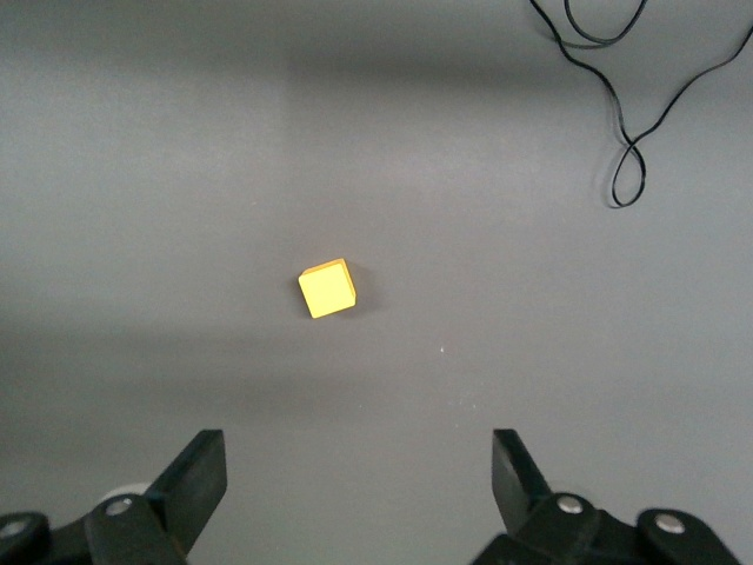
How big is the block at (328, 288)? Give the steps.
Physical size: about 5.3 cm
Edge pixels: (305, 296), (350, 281)
Apparent size = sqrt((350 - 305)^2 + (296 - 281)^2) = 47 px
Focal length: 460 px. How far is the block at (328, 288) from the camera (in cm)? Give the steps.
Distance = focal length * physical size / apparent size = 460 * 5.3 / 47 = 51.9 cm
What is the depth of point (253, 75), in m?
0.508
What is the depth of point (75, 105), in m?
0.507
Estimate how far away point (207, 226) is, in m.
0.533
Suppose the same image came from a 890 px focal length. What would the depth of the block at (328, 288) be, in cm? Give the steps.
Distance = focal length * physical size / apparent size = 890 * 5.3 / 47 = 100.4 cm
